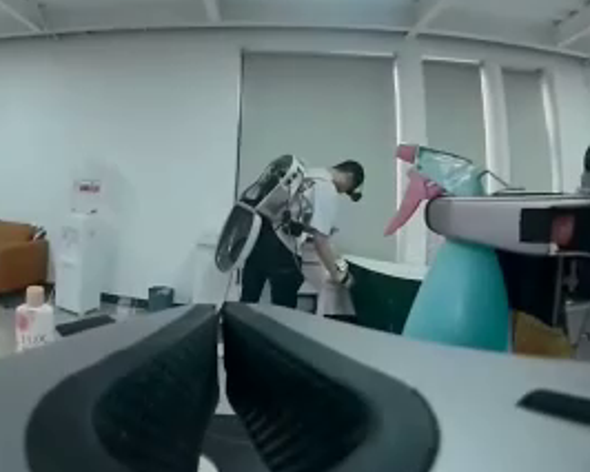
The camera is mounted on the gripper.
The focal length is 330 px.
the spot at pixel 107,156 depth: 2678mm.
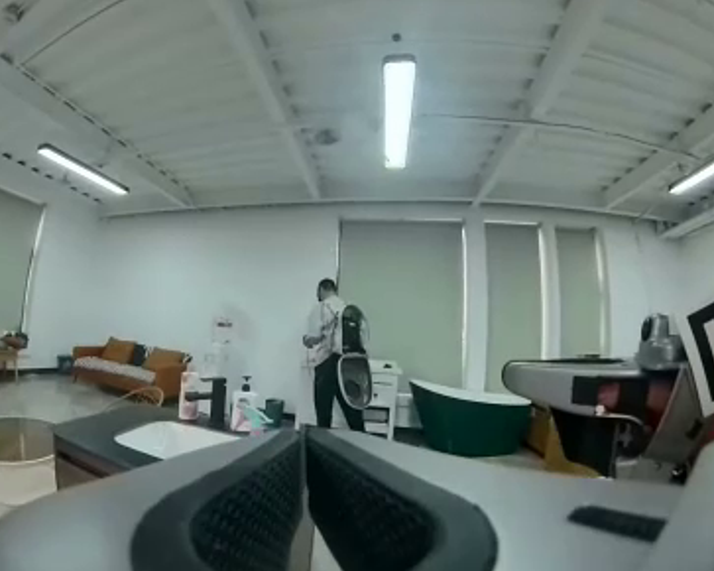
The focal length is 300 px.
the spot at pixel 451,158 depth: 2869mm.
